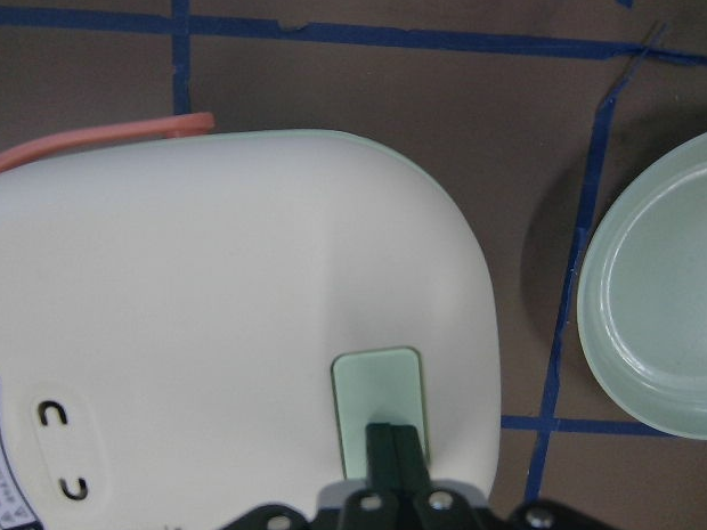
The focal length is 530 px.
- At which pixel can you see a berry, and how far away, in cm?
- not in this picture
- Is a pale green button visible? Reply YES or NO.
- YES
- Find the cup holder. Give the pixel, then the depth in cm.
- not visible
- distance from camera to pixel (123, 454)?
- 15.4 cm
